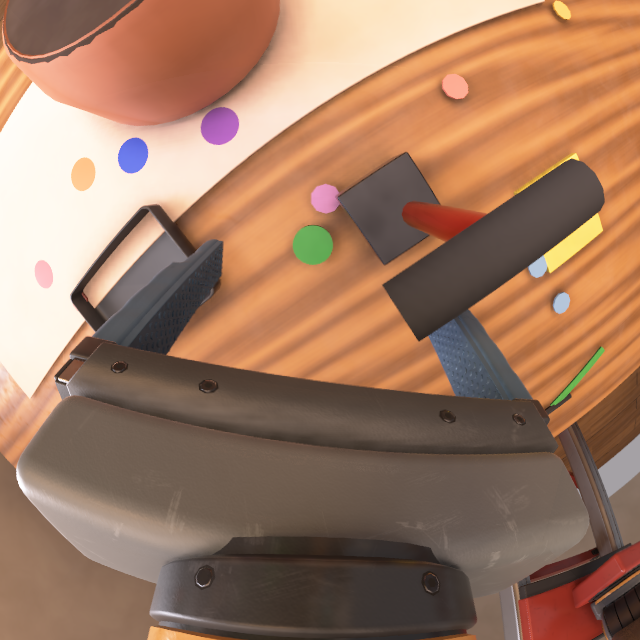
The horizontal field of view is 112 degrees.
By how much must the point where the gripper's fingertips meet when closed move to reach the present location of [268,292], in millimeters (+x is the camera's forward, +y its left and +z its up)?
(174, 62, 3)

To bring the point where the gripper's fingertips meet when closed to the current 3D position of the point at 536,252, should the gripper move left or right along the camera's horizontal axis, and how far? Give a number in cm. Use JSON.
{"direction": "right", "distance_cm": 7.8}

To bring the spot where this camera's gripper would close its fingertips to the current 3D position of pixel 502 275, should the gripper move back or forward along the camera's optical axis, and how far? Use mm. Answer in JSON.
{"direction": "back", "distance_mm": 102}

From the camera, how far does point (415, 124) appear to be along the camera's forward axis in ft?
1.001

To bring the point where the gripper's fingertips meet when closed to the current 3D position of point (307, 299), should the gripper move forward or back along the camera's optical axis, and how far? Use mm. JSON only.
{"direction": "forward", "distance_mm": 178}

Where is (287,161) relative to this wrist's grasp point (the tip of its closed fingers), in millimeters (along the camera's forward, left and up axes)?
(117, 36, 140)

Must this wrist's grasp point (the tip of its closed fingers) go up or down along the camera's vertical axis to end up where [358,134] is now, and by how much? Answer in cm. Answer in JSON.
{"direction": "up", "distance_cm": 16.9}

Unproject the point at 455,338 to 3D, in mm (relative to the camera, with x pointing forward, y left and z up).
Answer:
(149, -65, -9)

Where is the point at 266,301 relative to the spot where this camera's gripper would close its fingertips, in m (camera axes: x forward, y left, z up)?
(0.179, 0.065, -0.008)

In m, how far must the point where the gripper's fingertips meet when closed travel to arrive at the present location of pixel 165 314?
0.109

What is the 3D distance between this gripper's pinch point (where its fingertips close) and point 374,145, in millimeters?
201

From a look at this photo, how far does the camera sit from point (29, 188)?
30.8 centimetres

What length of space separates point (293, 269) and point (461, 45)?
1.127 ft

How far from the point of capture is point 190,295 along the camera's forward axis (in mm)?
150

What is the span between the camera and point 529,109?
0.287m

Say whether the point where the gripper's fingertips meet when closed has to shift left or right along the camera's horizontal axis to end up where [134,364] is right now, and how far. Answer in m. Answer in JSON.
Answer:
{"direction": "left", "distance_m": 0.048}

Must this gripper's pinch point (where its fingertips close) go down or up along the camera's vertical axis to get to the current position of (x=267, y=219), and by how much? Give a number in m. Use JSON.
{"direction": "up", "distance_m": 0.081}

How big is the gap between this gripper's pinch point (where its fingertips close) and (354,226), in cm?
16.7

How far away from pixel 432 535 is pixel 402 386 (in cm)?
40.0

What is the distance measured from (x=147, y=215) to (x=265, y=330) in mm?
202
